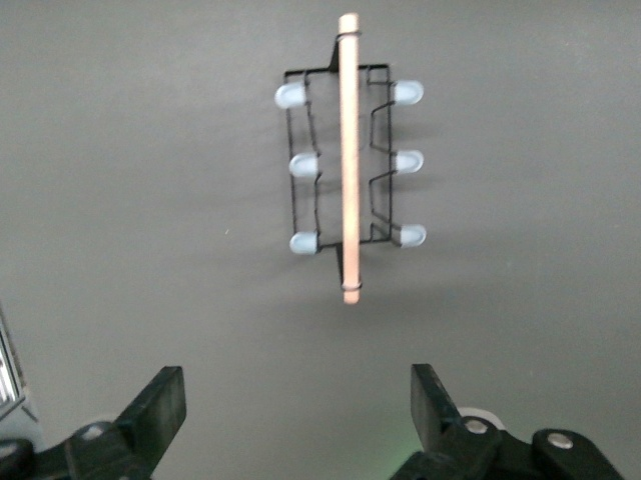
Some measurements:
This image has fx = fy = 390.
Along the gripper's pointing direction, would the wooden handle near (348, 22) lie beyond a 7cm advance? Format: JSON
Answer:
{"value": true}
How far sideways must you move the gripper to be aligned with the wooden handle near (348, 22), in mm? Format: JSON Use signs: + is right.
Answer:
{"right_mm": 30}
